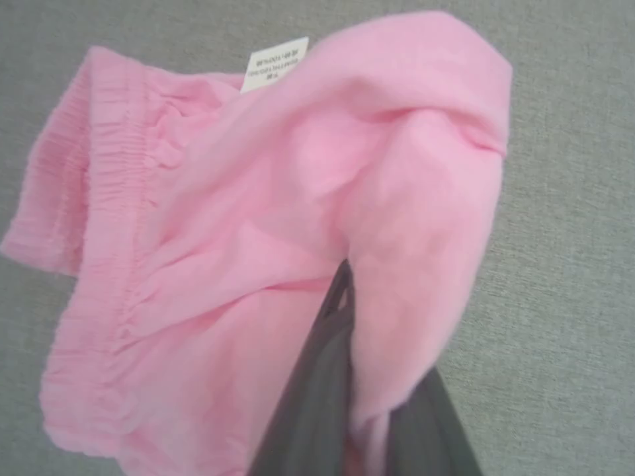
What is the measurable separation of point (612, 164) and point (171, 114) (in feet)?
0.735

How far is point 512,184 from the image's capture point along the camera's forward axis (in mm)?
150

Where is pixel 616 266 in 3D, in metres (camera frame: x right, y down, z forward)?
(0.145, 0.014, 0.142)

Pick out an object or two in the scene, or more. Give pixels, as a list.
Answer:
- garment (392,219)

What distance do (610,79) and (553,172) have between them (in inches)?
2.68

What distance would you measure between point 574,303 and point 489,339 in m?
0.046

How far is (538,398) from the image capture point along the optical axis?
0.138 metres

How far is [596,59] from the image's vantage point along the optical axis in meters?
0.159

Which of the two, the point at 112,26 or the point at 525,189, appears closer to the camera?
the point at 525,189

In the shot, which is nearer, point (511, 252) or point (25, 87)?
point (511, 252)

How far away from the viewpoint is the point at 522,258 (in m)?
0.141

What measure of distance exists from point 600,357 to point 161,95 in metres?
0.250

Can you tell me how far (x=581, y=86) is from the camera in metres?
0.156

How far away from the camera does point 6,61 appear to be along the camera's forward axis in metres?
0.164

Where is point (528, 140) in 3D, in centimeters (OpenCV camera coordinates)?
(10.6, -4.9, 15.4)

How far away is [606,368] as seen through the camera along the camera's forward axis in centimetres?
14.0

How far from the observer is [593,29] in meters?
0.162
